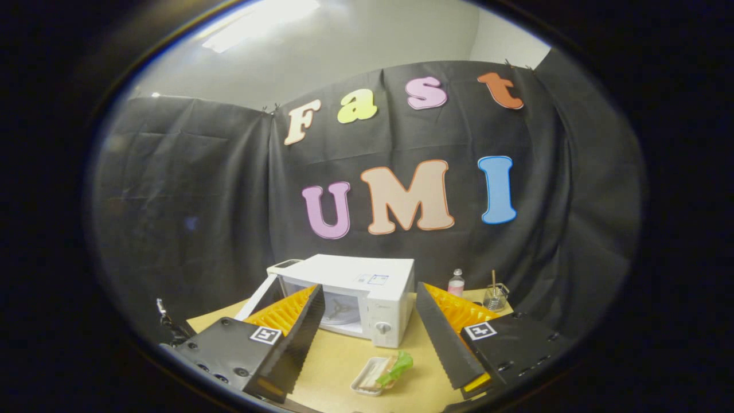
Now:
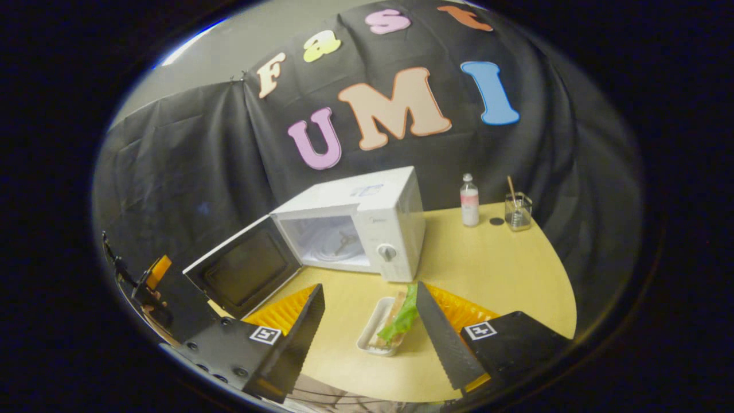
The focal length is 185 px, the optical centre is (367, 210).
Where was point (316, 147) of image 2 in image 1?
[326, 217]
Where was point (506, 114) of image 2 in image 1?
[504, 213]
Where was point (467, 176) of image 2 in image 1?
[457, 271]
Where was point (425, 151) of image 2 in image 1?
[425, 241]
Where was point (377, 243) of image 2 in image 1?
[377, 320]
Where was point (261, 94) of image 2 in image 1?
[287, 140]
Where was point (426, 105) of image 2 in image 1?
[436, 202]
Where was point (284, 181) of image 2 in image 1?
[286, 235]
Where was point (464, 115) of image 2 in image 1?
[468, 213]
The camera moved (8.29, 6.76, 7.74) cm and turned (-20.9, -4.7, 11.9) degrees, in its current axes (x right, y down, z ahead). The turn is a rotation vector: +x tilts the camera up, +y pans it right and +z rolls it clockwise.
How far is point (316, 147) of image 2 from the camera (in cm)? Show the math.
In image 1: (326, 217)
Lens distortion: too large to triangulate
Depth by eye ≈ 77.5 cm
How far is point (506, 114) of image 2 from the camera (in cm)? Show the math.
In image 1: (504, 213)
Lens distortion: too large to triangulate
Depth by eye ≈ 41.4 cm
